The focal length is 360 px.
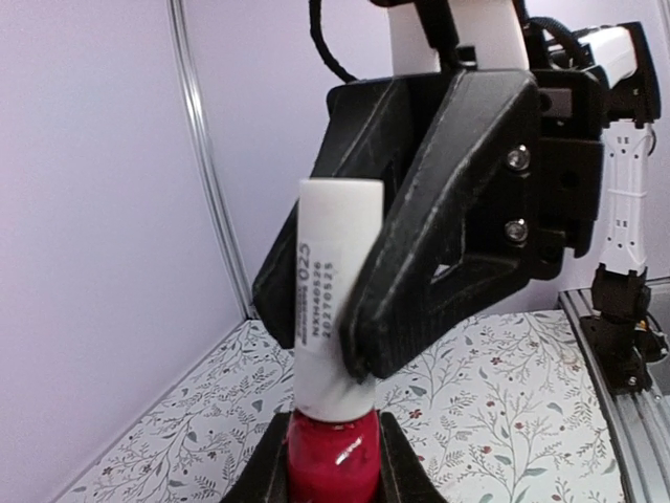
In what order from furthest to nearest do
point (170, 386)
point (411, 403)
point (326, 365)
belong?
1. point (170, 386)
2. point (411, 403)
3. point (326, 365)

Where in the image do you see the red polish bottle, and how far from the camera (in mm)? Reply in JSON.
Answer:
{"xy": [330, 466], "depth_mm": 58}

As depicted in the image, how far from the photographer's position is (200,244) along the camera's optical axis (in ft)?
2.527

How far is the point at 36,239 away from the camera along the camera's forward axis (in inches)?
16.30

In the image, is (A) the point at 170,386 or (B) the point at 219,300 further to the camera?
(B) the point at 219,300

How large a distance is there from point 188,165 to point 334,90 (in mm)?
734

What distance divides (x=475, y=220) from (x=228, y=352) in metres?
0.701

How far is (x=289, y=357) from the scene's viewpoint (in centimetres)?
64.8

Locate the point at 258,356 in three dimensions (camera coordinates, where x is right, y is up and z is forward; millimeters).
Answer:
(-144, -216, 672)

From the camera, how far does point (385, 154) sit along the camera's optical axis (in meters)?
0.093

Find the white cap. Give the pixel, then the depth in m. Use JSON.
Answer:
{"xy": [333, 304], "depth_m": 0.059}

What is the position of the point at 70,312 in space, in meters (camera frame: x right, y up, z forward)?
(-0.416, -0.105, 0.459)

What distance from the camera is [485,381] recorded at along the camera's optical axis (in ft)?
1.526

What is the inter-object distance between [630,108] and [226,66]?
2.487 ft

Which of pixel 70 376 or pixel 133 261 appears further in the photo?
pixel 133 261

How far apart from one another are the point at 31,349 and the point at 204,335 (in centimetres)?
40.0

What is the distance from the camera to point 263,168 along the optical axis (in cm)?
76.1

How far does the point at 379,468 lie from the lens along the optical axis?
6.2 cm

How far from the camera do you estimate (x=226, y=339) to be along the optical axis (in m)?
0.779
